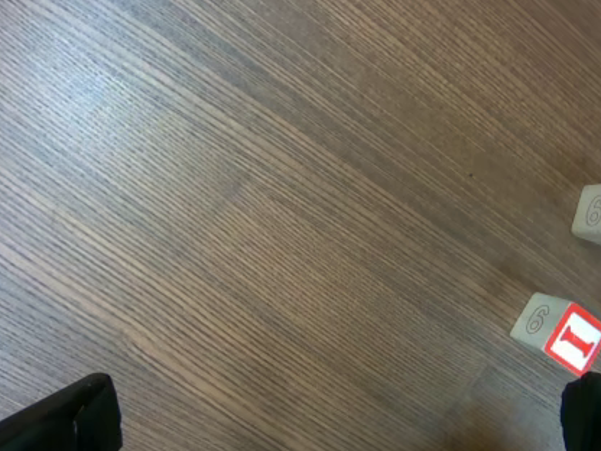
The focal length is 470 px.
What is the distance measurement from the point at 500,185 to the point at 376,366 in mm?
119

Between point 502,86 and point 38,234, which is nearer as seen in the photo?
point 38,234

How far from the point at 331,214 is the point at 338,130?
1.68 inches

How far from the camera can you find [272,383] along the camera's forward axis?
0.773 feet

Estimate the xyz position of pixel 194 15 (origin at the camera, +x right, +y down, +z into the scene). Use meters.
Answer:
(-0.050, -0.100, 0.230)

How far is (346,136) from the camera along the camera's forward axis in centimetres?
23.9

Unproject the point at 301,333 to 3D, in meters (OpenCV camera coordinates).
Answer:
(0.001, 0.054, 0.237)

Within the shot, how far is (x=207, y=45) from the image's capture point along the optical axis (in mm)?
230

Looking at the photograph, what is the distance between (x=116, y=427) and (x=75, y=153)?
158 mm

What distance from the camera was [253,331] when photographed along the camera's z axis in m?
0.23

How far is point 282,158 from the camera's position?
23.5 cm

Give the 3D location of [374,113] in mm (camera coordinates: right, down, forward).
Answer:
(39, -58, 240)

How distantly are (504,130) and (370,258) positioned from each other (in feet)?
0.34

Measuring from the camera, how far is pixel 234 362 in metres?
0.23

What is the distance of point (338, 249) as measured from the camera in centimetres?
23.9

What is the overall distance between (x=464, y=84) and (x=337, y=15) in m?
0.08

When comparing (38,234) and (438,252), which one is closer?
(38,234)

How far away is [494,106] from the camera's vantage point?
24.8cm

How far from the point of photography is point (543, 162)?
0.828ft

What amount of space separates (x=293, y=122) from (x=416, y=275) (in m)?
0.10
